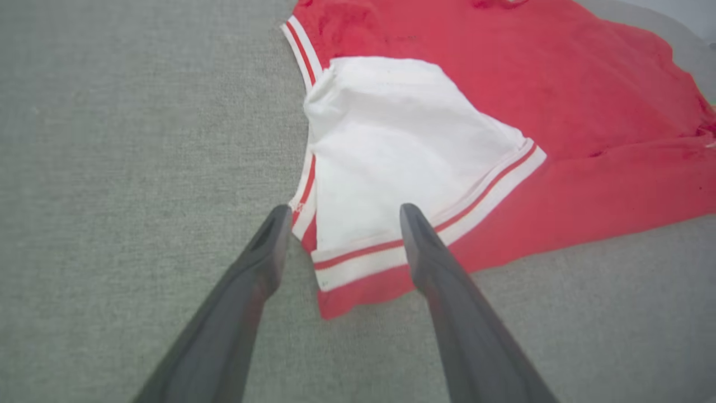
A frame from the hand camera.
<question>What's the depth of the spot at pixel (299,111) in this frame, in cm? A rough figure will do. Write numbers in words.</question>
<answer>eighteen centimetres</answer>
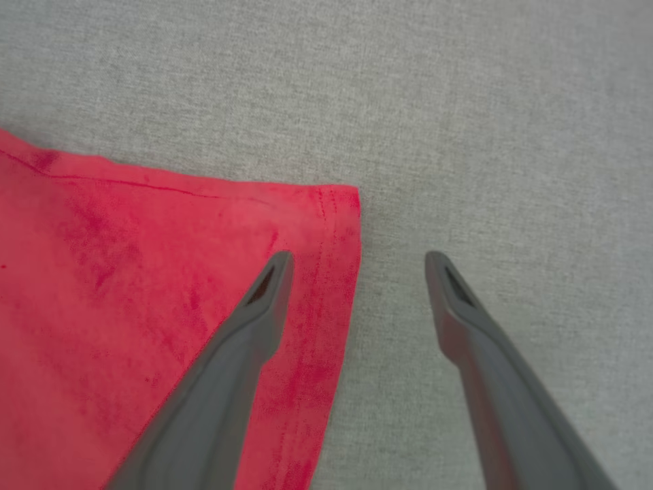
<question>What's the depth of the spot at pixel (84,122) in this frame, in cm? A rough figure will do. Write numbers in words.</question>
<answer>fifteen centimetres</answer>
